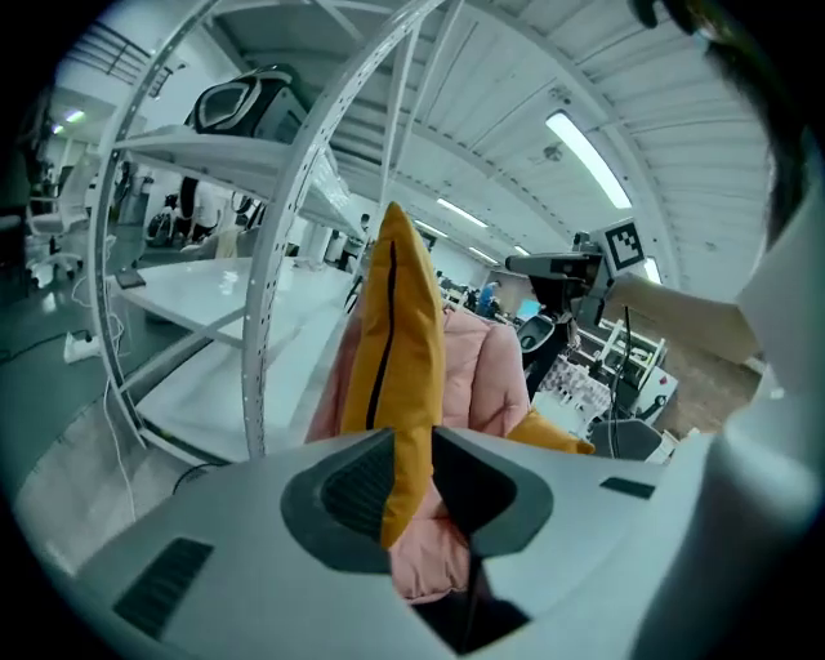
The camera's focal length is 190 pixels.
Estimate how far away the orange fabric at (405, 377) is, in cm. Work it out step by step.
Physical size ≈ 12.3 cm
Endpoints: (351, 368), (442, 383)
Apparent size = √((442 - 351)² + (383 - 368)²) = 92 px
Depth = focal length · physical size / apparent size = 190 · 12.3 / 92 = 25.4 cm
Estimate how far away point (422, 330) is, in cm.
24.6
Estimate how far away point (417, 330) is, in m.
0.247
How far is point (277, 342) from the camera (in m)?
0.378
